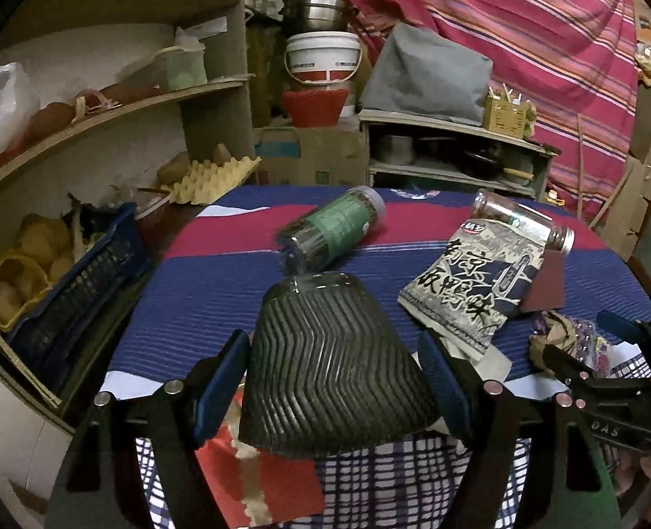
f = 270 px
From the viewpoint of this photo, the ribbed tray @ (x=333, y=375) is 89mm away.
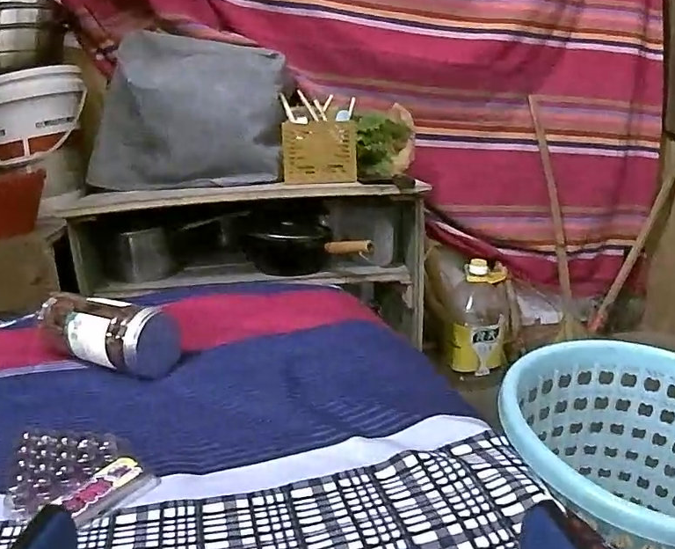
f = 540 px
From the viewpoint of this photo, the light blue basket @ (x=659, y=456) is 413mm away.
